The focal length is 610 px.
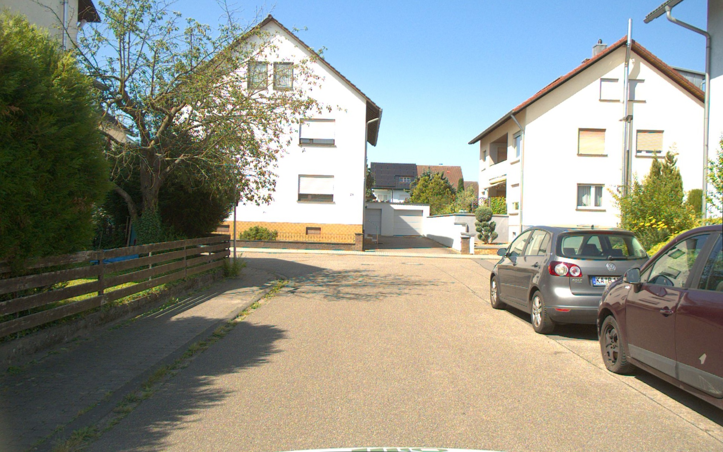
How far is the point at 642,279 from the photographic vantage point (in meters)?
5.98

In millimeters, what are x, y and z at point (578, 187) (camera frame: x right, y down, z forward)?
(11243, -1768, 32318)

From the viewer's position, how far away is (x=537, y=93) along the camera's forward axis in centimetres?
3148

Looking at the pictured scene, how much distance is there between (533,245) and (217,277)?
820 cm

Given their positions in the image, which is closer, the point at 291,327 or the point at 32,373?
the point at 32,373

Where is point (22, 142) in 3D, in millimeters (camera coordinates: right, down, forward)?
(-3295, -724, 5812)

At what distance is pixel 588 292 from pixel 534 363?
7.15ft

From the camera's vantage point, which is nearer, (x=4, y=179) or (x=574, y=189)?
(x=4, y=179)

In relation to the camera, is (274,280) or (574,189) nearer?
(274,280)

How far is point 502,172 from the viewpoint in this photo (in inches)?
1462

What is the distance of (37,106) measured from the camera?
223 inches

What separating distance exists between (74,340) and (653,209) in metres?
12.8

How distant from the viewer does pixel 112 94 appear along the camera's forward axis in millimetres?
13819

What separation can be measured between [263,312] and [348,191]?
21717 millimetres

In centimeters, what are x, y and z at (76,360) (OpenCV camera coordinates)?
(-313, 142, 654)

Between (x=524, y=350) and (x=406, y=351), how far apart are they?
5.01ft

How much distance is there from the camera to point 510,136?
1391 inches

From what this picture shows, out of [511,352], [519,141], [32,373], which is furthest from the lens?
[519,141]

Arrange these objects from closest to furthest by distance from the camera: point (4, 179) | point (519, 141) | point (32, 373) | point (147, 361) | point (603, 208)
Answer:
1. point (4, 179)
2. point (32, 373)
3. point (147, 361)
4. point (603, 208)
5. point (519, 141)

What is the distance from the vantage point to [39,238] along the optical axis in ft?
21.0

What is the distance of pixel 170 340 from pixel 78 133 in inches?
107

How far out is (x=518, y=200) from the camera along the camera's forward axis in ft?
109

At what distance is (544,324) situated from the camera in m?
8.96
